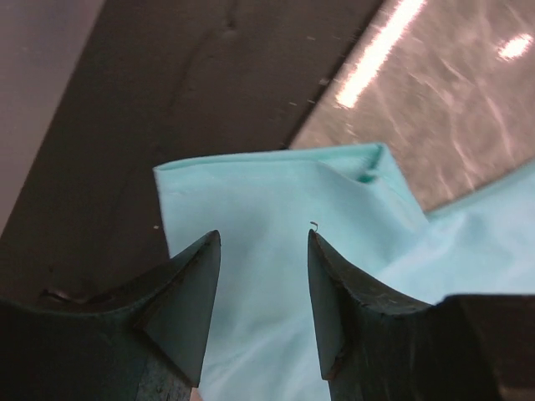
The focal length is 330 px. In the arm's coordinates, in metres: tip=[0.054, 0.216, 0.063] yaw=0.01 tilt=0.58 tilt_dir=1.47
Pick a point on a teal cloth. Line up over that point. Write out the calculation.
Teal cloth: pixel (262, 198)
Going straight down, the gripper lands at: (259, 202)
Error right in the picture ~ 0.002 m
Error up in the picture ~ 0.003 m
Picture right, in the arm's axes = (cos(yaw), sin(yaw)) = (cos(0.01), sin(0.01)) = (1.000, 0.010)
Picture up, in the arm's axes = (-sin(yaw), cos(yaw)) = (-0.010, 1.000)
Move = error right * picture right + error up * picture up = 0.002 * (1.000, 0.010) + 0.003 * (-0.010, 1.000) = (0.002, 0.003) m
Target = tip + move = (0.054, 0.216) + (0.002, 0.003) = (0.056, 0.219) m
Length of the move = sqrt(0.002**2 + 0.003**2) = 0.004 m
Lined up already (within 0.02 m)? 0.004 < 0.02, so yes
